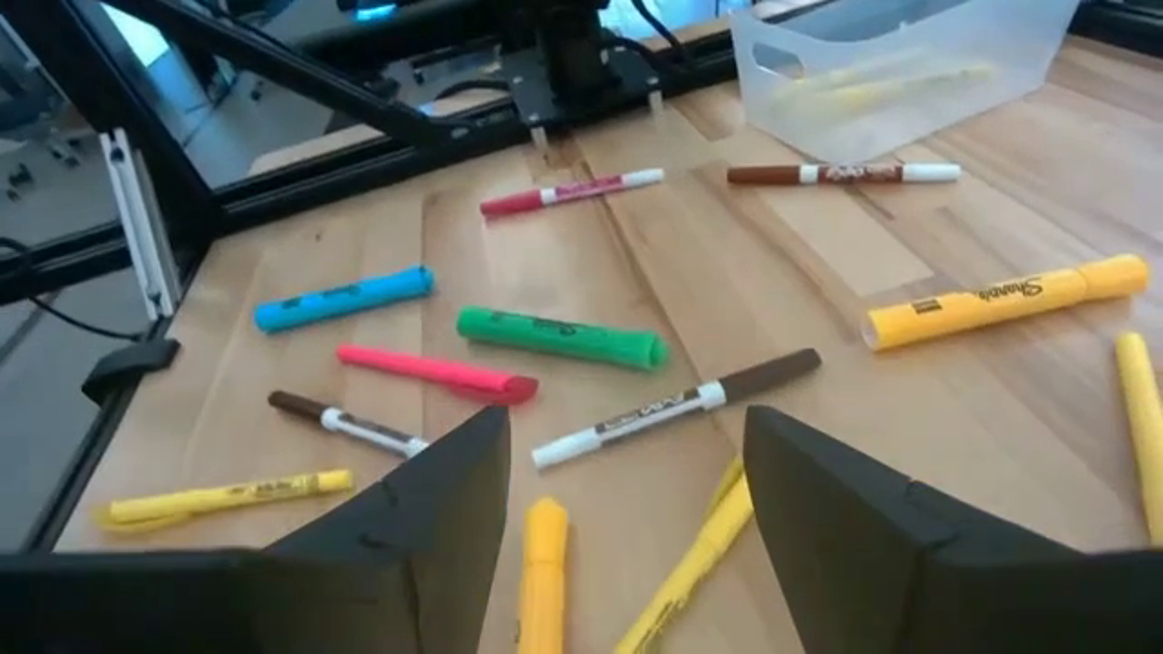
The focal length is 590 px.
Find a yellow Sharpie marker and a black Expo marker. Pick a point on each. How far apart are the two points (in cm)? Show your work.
Yellow Sharpie marker: pixel (142, 515), depth ~ 28.3 cm
Black Expo marker: pixel (785, 369), depth ~ 26.4 cm
Offset in the image plane ~ 31.3 cm
Depth offset = 28.3 - 26.4 = 1.9 cm
Total distance = sqrt(offset in the image plane**2 + depth offset**2) = sqrt(31.3**2 + 1.9**2) = 31.4 cm
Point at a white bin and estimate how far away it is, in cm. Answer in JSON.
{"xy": [869, 71], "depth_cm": 35.8}
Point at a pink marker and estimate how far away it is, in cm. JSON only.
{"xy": [535, 198], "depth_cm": 43.2}
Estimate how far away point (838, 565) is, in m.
0.07
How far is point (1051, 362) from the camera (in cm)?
24.6
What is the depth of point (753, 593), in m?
0.20
